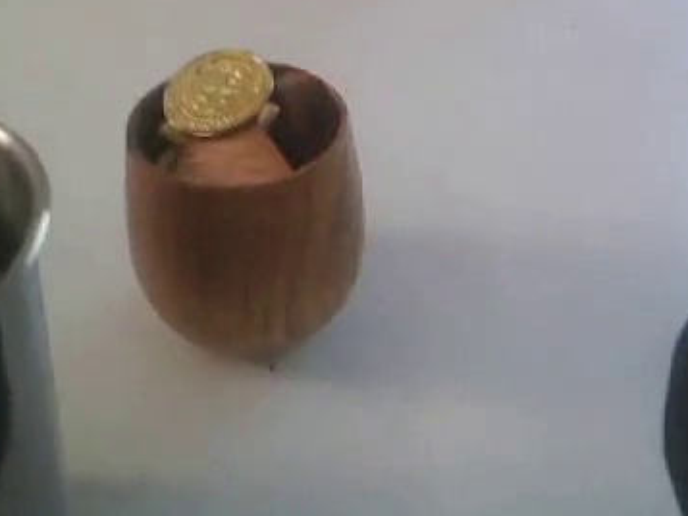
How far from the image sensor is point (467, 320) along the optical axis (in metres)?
0.327

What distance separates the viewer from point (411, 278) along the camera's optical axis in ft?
1.126

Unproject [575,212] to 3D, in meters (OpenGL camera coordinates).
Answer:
(0.089, 0.018, -0.370)

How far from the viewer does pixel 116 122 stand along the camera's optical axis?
419mm

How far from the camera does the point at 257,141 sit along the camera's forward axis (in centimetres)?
27.3

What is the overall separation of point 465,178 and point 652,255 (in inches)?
3.10

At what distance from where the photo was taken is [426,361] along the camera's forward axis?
0.314 meters

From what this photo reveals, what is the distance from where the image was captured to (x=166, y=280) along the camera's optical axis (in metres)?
0.273

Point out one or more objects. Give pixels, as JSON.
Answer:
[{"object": "tumbler", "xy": [31, 366]}]

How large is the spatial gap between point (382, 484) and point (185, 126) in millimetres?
117

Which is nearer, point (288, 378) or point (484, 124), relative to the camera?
point (288, 378)

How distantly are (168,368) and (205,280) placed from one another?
5.8 centimetres

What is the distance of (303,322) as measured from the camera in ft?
0.920

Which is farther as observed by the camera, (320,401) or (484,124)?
(484,124)

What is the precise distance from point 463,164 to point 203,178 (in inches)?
6.18

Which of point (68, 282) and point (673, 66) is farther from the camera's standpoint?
point (673, 66)

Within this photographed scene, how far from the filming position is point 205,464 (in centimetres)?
28.5

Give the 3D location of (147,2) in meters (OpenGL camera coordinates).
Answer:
(-0.108, 0.139, -0.507)
